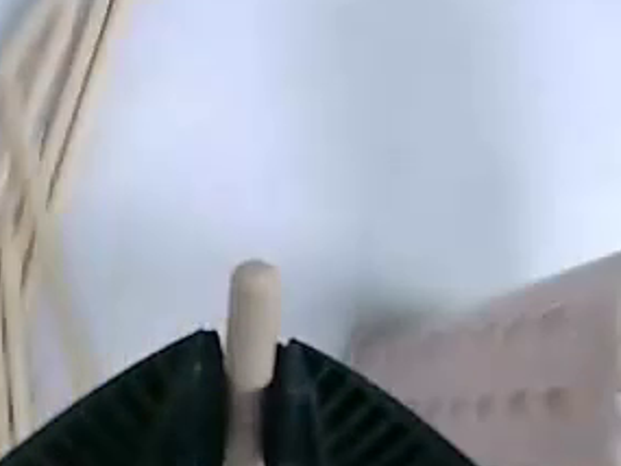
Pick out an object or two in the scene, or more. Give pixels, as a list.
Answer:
- single chopstick (247, 303)

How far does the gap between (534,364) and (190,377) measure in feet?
0.29

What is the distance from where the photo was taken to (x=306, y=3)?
30.5cm

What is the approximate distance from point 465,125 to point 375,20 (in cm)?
4.3

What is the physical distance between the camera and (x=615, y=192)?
323 mm

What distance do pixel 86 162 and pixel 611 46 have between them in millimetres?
175

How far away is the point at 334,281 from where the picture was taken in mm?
297

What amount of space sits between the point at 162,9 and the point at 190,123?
0.115ft

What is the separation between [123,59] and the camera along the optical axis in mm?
291

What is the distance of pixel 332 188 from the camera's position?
0.986 ft

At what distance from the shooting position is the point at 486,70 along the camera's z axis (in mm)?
317

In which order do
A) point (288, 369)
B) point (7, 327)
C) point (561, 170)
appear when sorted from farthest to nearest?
point (561, 170) → point (7, 327) → point (288, 369)

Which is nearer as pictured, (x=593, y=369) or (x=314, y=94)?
(x=593, y=369)

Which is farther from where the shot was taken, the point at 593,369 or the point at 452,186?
the point at 452,186

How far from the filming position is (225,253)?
291 millimetres

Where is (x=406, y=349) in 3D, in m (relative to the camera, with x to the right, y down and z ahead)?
(0.026, 0.032, 0.268)

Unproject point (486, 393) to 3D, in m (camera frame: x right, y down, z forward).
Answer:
(0.039, 0.035, 0.217)

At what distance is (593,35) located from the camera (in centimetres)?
32.7
